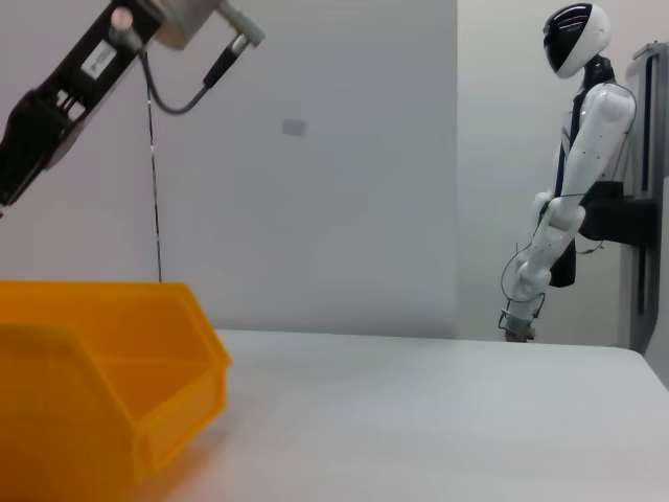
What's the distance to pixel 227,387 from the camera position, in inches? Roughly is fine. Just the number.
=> 24
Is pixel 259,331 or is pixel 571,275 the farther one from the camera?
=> pixel 571,275
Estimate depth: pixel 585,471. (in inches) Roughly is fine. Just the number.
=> 17
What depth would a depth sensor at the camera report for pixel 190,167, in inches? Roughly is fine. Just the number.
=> 33
